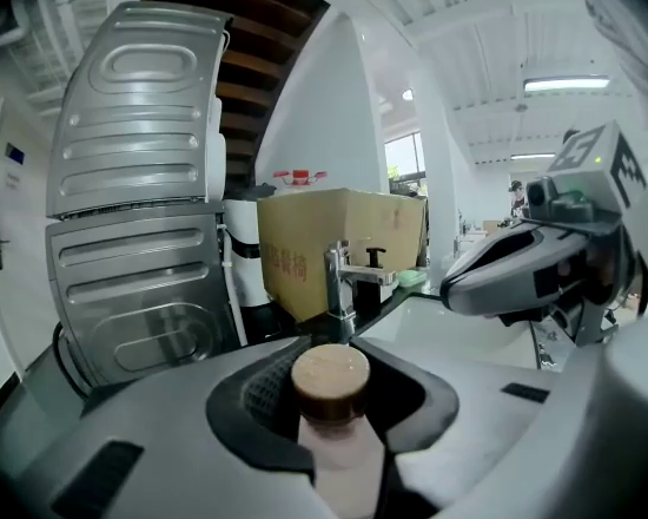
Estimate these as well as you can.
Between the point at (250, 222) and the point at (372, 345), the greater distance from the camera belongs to the point at (250, 222).
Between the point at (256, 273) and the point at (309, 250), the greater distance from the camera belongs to the point at (256, 273).
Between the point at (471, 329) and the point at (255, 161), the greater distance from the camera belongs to the point at (255, 161).
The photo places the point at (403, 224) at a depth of 0.592m.
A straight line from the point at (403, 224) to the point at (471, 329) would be 0.397m long.
